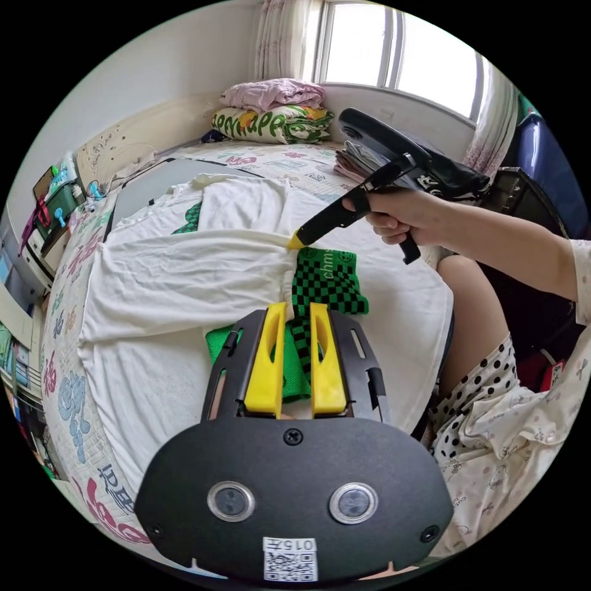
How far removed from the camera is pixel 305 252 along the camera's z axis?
11.70 inches

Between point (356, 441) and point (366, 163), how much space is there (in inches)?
34.98

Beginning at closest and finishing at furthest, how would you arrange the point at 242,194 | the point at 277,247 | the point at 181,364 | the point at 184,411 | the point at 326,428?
the point at 326,428, the point at 184,411, the point at 181,364, the point at 277,247, the point at 242,194

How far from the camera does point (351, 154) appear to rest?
611 millimetres

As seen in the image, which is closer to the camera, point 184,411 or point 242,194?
point 184,411

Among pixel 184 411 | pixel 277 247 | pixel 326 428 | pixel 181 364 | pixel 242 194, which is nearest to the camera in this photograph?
pixel 326 428

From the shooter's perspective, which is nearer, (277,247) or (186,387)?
(186,387)

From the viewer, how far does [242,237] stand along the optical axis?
1.051ft

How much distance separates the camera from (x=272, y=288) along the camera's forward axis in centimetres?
25.4

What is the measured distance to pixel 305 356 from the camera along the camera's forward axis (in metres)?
0.21

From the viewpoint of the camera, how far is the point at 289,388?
0.613 ft

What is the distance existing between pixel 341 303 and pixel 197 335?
0.734ft

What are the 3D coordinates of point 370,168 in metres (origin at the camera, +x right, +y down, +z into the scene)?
(0.314, -0.570, 0.577)

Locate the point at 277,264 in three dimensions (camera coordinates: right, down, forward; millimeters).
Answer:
(-32, -60, 277)

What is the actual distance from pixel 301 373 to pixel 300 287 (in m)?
0.12

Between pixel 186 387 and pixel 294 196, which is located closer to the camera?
pixel 186 387

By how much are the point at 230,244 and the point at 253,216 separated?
113 mm

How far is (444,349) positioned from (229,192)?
66.2 centimetres

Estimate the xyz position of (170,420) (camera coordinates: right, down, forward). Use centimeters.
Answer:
(-17.4, 16.4, 16.5)

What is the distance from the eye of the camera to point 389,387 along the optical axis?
214 mm

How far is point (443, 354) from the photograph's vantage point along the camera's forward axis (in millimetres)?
245

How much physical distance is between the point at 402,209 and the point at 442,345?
0.25 meters

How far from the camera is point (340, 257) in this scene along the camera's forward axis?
300 millimetres
